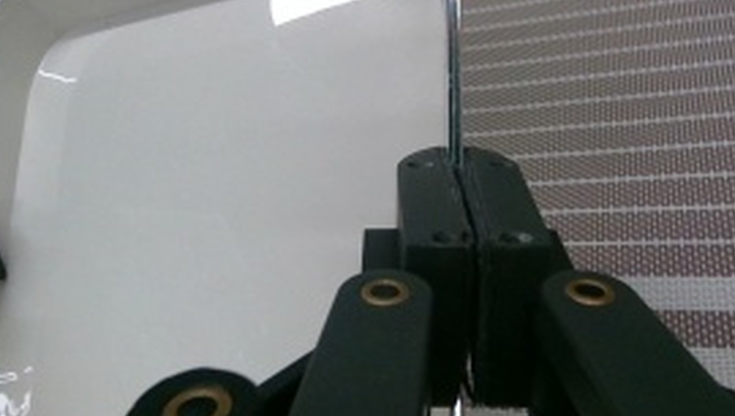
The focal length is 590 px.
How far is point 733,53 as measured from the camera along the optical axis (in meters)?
0.218

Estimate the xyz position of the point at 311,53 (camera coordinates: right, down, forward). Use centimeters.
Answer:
(-1.5, -4.3, 16.4)

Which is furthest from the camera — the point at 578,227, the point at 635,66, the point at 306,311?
the point at 635,66

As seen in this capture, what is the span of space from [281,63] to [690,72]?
162mm

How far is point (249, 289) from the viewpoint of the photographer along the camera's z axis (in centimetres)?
14.9

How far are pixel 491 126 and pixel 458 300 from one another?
0.605 ft

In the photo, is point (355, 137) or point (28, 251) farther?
point (28, 251)

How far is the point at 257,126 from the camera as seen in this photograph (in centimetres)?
16.6

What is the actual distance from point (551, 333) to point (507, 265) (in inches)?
0.42

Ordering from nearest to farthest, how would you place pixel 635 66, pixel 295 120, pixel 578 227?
pixel 295 120
pixel 578 227
pixel 635 66

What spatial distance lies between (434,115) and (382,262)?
2.40 inches

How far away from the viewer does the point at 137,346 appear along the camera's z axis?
0.535ft

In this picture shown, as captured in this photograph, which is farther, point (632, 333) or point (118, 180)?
point (118, 180)

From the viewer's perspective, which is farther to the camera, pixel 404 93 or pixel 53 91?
pixel 53 91

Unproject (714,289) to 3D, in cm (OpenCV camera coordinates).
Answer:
(11.0, 2.6, 18.2)

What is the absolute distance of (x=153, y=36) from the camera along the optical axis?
18.9cm

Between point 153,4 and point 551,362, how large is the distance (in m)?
0.174

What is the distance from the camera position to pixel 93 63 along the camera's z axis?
194 millimetres

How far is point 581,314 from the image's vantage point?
0.213 feet

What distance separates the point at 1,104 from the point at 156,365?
0.098m

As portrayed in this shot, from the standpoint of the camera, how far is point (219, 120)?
0.563 ft

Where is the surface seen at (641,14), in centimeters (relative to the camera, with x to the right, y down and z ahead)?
(12.0, -8.4, 24.5)

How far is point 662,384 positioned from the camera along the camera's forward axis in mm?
54
